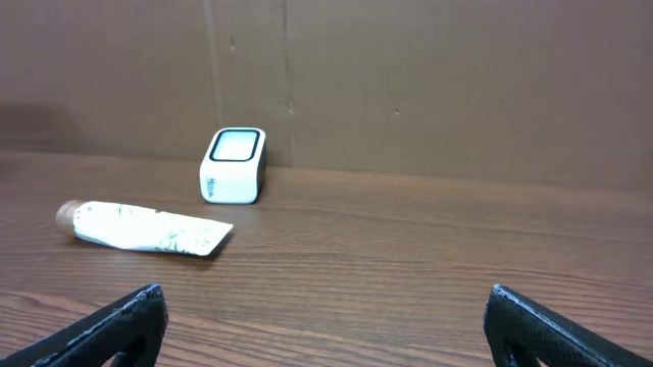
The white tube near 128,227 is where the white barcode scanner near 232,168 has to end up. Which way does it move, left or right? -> left
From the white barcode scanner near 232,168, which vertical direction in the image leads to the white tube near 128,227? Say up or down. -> down
